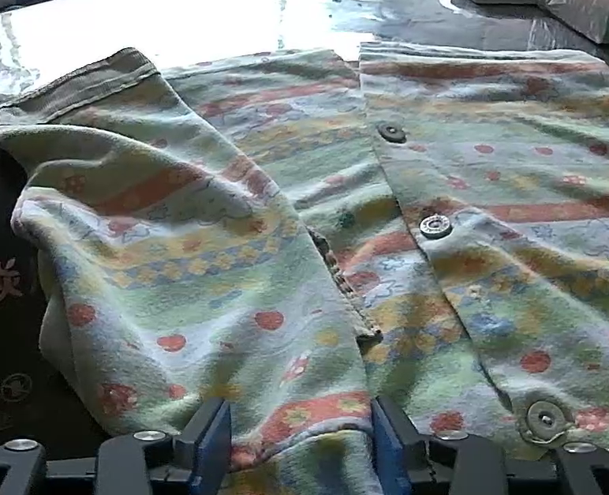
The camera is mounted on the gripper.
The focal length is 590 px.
How far into the scene is point (49, 167), counting from the camera? Round it.
About 25 centimetres from the camera.
Quick one: depth of point (581, 231)? Round it.
Maybe 24 centimetres.
What's the depth to point (513, 188)? Round it.
Roughly 25 centimetres from the viewpoint.
